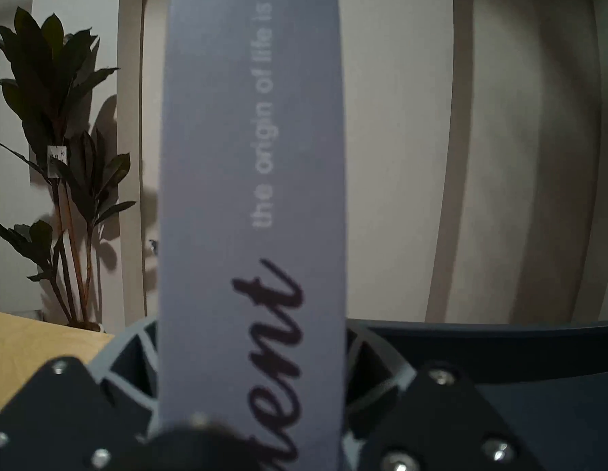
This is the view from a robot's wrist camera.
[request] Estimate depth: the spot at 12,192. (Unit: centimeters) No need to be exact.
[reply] Approx. 150 centimeters.
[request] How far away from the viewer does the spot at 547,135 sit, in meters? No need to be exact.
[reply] Approx. 1.35 meters.
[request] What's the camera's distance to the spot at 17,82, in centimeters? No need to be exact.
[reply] Approx. 89 centimeters.
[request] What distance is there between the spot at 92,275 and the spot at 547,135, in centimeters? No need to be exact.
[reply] Approx. 210 centimeters.
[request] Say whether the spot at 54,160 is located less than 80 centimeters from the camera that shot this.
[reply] No.
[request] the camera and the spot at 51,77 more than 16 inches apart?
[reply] Yes.
